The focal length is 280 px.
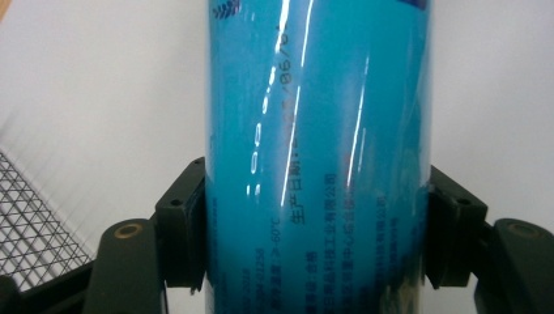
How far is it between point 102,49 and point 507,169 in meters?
0.307

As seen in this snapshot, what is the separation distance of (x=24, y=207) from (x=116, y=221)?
0.321 feet

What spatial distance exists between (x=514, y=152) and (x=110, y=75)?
29.3 centimetres

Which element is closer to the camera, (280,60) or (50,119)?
(280,60)

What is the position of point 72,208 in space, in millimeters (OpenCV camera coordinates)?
(-171, 44, 237)

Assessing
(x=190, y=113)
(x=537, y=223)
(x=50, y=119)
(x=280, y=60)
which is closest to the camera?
(x=280, y=60)

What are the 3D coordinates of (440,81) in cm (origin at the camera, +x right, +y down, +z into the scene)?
(10.4, -4.7, 17.6)

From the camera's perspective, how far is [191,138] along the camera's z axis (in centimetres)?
21.4

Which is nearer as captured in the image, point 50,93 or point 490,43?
point 490,43

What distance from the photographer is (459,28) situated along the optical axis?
0.573ft

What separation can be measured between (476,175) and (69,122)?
0.309 m

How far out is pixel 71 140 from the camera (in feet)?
0.786

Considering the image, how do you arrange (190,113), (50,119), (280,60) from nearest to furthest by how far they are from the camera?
1. (280,60)
2. (190,113)
3. (50,119)

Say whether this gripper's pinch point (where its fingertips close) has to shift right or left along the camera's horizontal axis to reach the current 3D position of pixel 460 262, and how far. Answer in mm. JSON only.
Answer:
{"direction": "right", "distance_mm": 34}

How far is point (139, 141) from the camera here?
0.224 m

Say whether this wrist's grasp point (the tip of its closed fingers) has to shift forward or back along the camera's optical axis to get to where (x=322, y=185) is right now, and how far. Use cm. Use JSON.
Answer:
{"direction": "back", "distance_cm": 5.8}

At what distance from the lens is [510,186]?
0.542 feet

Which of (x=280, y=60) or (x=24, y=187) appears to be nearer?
(x=280, y=60)

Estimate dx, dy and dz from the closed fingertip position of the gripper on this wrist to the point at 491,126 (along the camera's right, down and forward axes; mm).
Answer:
(119, -25, 56)

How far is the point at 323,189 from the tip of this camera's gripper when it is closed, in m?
0.058

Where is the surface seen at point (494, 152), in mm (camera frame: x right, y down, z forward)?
(131, -2, 168)

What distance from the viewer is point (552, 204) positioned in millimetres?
160

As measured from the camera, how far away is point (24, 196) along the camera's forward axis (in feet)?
0.816

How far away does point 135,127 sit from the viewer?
225 mm

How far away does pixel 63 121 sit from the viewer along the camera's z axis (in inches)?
9.54

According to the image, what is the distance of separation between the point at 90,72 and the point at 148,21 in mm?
67
